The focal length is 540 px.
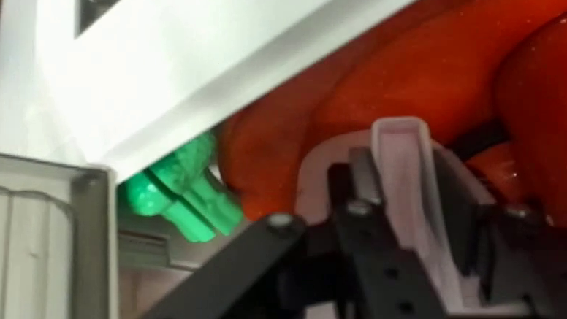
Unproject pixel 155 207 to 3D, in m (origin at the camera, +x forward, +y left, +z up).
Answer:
(0.200, 0.047, -0.018)

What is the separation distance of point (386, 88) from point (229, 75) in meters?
0.084

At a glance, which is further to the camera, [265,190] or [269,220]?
[265,190]

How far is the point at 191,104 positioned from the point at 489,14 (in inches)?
4.35

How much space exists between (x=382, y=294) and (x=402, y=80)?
0.139m

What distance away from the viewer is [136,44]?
0.188 m

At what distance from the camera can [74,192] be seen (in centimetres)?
18.5

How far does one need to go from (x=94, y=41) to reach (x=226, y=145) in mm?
65

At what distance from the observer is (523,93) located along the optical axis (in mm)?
206

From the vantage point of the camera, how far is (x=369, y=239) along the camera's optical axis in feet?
0.377

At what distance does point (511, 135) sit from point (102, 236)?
16.8cm

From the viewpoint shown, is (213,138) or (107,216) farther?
(213,138)

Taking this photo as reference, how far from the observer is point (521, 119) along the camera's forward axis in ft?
0.689

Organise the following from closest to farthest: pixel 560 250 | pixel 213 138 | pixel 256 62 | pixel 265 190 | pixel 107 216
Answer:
1. pixel 560 250
2. pixel 256 62
3. pixel 107 216
4. pixel 213 138
5. pixel 265 190

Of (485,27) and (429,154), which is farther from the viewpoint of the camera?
(485,27)

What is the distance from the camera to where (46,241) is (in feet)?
0.569

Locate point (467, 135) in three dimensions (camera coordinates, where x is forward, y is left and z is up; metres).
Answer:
(0.258, -0.089, 0.012)

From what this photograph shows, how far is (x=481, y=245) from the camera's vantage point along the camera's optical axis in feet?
0.443

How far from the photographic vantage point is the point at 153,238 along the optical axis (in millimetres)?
242

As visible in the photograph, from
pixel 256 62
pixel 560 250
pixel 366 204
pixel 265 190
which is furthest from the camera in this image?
pixel 265 190

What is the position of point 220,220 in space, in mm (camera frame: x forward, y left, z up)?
(224, 26, -25)

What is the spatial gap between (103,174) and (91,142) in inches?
0.47

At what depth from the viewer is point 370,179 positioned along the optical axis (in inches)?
5.71
